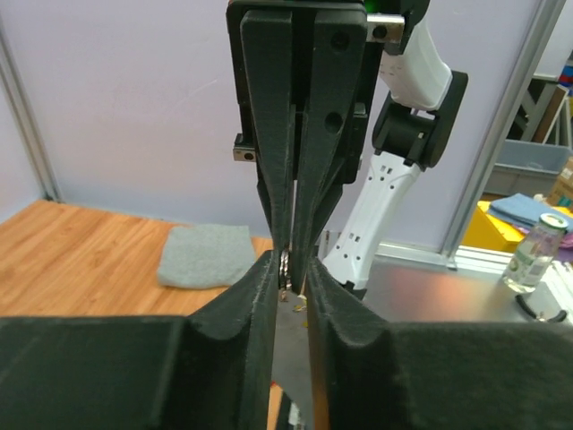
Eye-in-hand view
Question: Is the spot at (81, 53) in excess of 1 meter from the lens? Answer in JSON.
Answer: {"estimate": false}

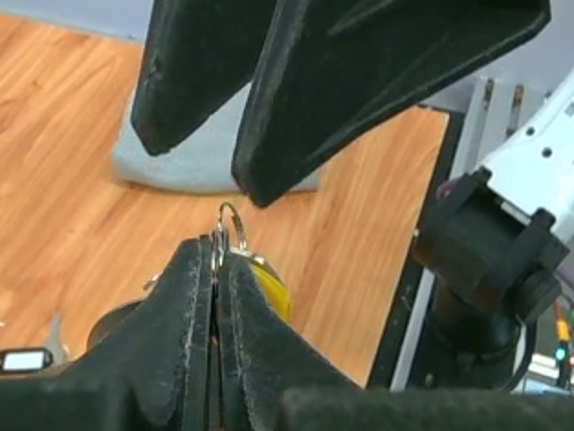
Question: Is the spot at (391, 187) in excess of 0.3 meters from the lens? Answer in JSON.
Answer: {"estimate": true}

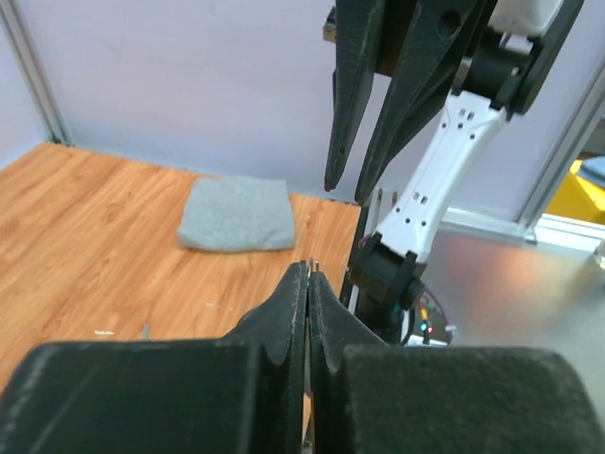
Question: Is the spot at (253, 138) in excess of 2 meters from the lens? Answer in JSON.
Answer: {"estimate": false}

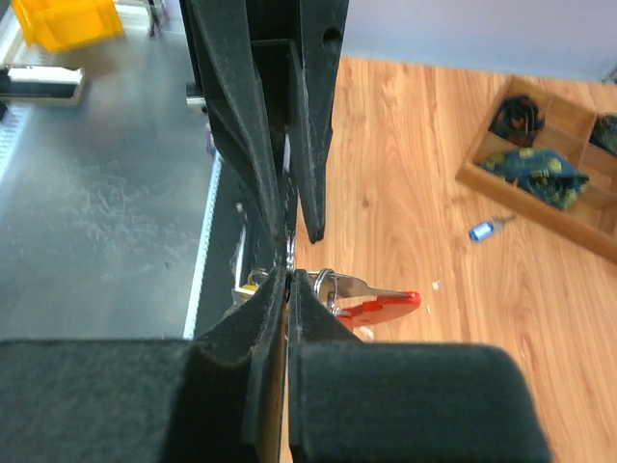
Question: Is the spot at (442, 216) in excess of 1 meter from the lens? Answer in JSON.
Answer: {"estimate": false}

